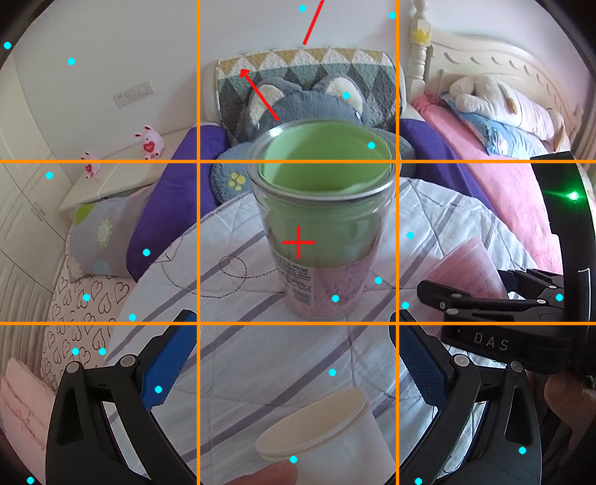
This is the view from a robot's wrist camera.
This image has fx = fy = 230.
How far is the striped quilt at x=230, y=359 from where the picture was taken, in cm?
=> about 16.6 centimetres
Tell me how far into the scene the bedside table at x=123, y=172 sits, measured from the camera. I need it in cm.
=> about 84.0 centimetres
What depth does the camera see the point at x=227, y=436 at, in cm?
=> about 12.7 centimetres
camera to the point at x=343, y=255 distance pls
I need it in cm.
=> about 10.6 centimetres
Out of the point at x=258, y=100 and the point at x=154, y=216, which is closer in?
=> the point at x=154, y=216
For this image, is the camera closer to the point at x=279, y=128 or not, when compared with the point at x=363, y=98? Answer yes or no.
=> yes
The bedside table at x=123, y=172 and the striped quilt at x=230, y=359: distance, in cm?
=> about 111.2 centimetres
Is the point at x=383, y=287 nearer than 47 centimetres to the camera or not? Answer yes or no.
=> yes
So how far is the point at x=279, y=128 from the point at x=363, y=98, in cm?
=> about 71.0 centimetres
